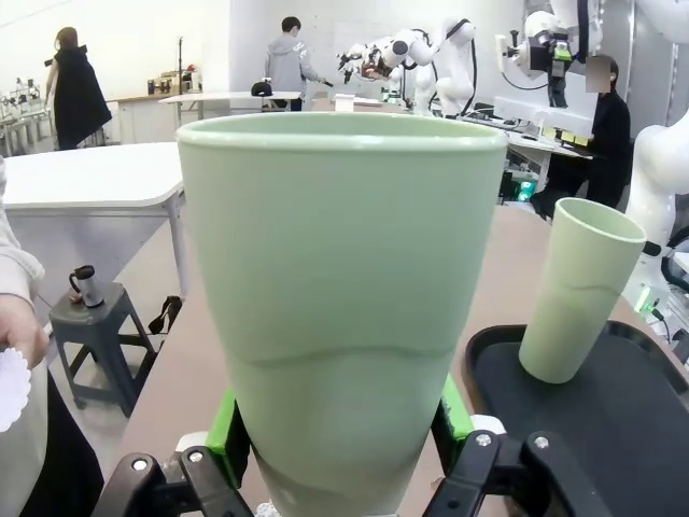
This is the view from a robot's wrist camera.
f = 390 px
Looking at pixel (134, 479) and pixel (151, 55), what sits nearer the lens is pixel (134, 479).
The vector from pixel (178, 411) to pixel (134, 479) has a length of 23.2cm.
Of pixel (178, 411) and pixel (409, 337), the shallower in depth is pixel (409, 337).
The actual distance between pixel (447, 297) and pixel (151, 55) is close to 453.4cm.
The estimated depth of pixel (218, 495) from the camera is 7.6cm.
Measured from the camera, pixel (454, 269) is 7.0cm away.
